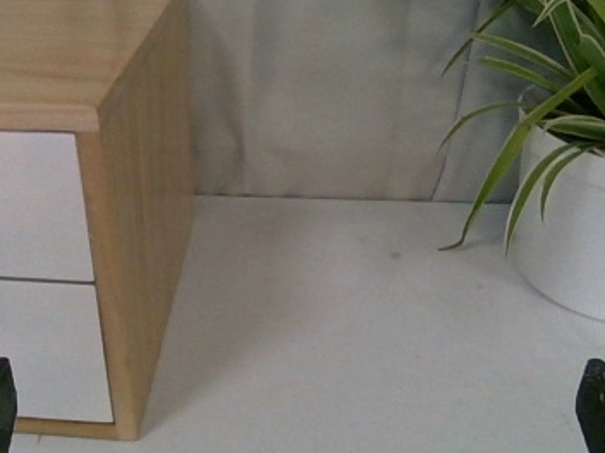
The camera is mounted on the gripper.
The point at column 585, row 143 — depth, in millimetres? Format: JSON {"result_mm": 465}
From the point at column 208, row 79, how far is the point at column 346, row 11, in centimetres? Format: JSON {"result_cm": 12.2}
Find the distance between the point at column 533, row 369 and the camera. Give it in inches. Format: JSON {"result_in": 18.5}
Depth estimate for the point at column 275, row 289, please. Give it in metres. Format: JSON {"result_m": 0.525}
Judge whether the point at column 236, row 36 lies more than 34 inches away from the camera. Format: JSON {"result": false}
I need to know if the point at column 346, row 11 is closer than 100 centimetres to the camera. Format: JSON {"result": true}
